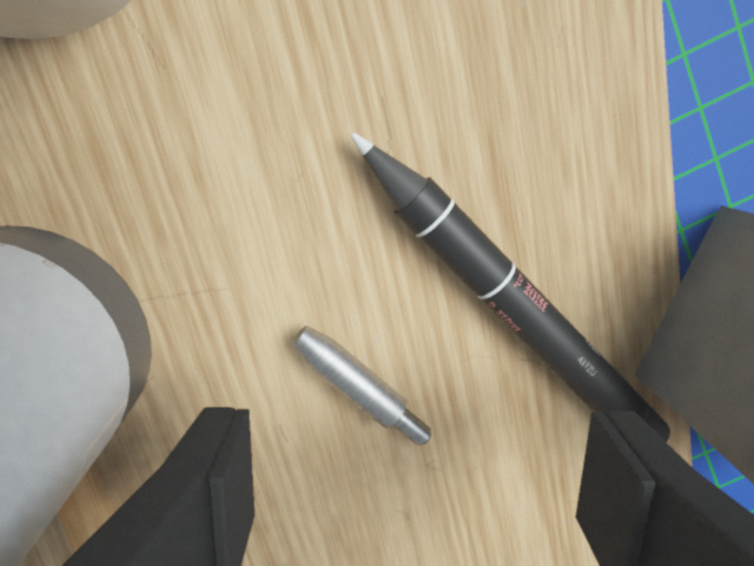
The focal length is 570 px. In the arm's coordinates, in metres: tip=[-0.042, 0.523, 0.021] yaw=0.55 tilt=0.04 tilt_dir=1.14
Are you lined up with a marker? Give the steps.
Marker: at (504, 288)
Spot straight below the gripper: (401, 376)
Error right in the picture ≈ 0.021 m
Error up in the picture ≈ 0.027 m
Picture right, in the arm's axes = (cos(yaw), sin(yaw)) = (cos(0.55), sin(0.55)) = (0.853, 0.523)
Picture up, in the arm's axes = (-sin(yaw), cos(yaw)) = (-0.523, 0.853)
Move = error right · picture right + error up · picture up = 0.021 · (0.853, 0.523) + 0.027 · (-0.523, 0.853) = (0.004, 0.034) m
New position = tip + move = (-0.042, 0.523) + (0.004, 0.034) = (-0.038, 0.557) m
Distance to move = √(0.004² + 0.034²) = 0.034 m
Lined up (within 0.02 m)? 0.034 ≥ 0.02, so no
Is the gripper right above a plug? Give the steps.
Plug: at (358, 383)
Spot straight below the gripper: (401, 376)
Error right in the picture ≈ -0.010 m
Error up in the picture ≈ 0.003 m
Picture right, in the arm's axes = (cos(yaw), sin(yaw)) = (cos(0.55), sin(0.55)) = (0.853, 0.523)
Picture up, in the arm's axes = (-sin(yaw), cos(yaw)) = (-0.523, 0.853)
Move = error right · picture right + error up · picture up = -0.010 · (0.853, 0.523) + 0.003 · (-0.523, 0.853) = (-0.010, -0.003) m
New position = tip + move = (-0.042, 0.523) + (-0.010, -0.003) = (-0.052, 0.520) m
Distance to move = √((-0.010)² + (-0.003)²) = 0.010 m
Lined up (within 0.02 m)? 0.010 < 0.02, so yes
